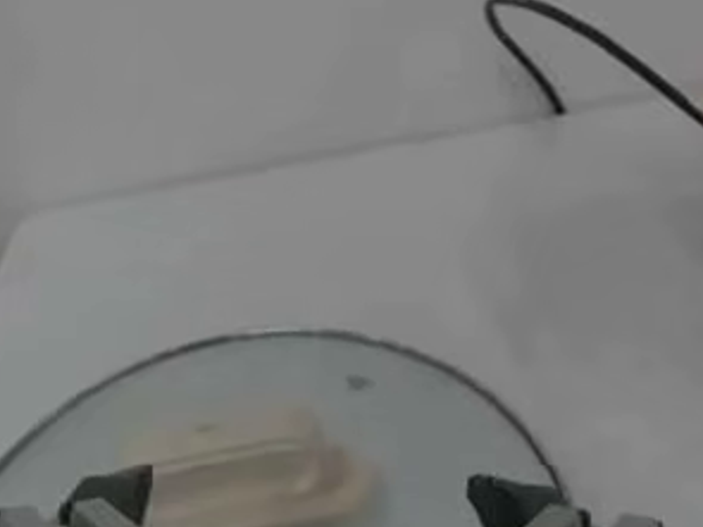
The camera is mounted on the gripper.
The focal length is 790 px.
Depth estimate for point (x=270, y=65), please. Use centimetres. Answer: Roughly 60.2 centimeters.
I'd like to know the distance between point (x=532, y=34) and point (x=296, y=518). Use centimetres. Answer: Roughly 45.6 centimeters.
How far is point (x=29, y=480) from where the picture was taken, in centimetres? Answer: Roughly 36.7 centimeters.
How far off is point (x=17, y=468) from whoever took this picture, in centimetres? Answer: Roughly 37.5 centimeters.
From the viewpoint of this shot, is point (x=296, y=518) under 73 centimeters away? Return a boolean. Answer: True
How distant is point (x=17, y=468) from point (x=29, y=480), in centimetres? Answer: Roughly 1.3 centimeters.
